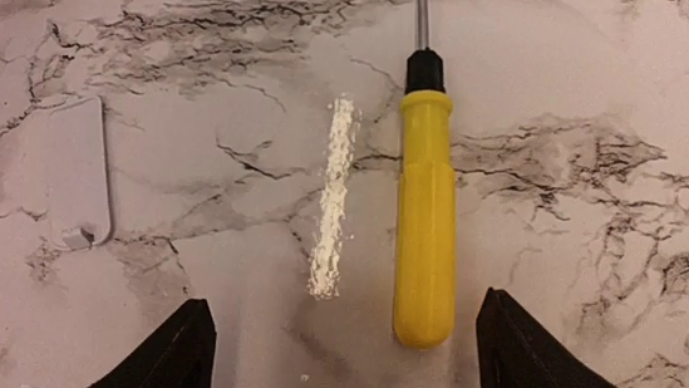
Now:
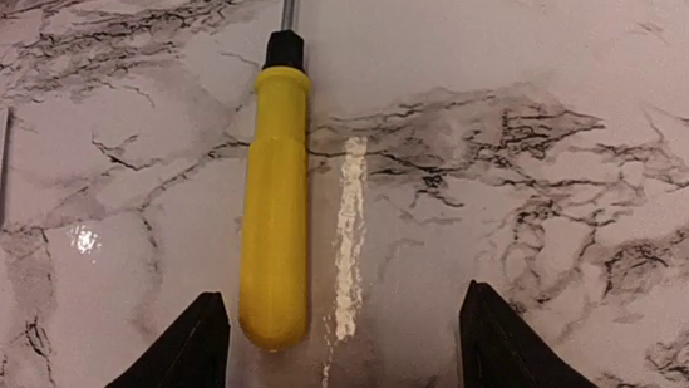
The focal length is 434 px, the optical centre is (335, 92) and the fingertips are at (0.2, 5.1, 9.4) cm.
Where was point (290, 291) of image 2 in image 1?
[447, 297]
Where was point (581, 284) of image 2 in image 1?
[647, 285]
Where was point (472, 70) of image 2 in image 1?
[573, 99]
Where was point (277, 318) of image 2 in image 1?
[436, 321]
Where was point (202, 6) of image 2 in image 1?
[319, 3]
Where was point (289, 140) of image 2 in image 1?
[442, 164]
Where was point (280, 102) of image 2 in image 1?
[432, 126]
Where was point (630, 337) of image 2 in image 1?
[676, 328]
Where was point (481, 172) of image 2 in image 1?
[581, 191]
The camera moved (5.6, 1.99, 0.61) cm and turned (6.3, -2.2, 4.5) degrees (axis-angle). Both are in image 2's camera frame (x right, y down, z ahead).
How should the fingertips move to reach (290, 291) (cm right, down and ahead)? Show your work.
In image 1: (447, 297)
Lens distortion: too large to triangulate
Depth by eye ≈ 9.8 cm
Right of the camera ≈ -1.1 cm
Down from the camera ≈ 4.9 cm
From the fingertips = (right, down, depth) - fingertips = (-1.1, 4.9, 9.8) - (0.2, 5.1, 9.4) = (-1.3, -0.2, 0.4) cm
Between the fingers? yes
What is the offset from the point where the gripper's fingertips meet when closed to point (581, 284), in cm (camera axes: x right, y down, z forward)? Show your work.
In image 1: (647, 285)
Lens distortion: too large to triangulate
Depth by eye ≈ 10.3 cm
Right of the camera ≈ 7.1 cm
Down from the camera ≈ 5.6 cm
From the fingertips = (right, down, depth) - fingertips = (7.1, 5.6, 10.3) - (0.2, 5.1, 9.4) = (6.9, 0.5, 0.9) cm
Between the fingers? no
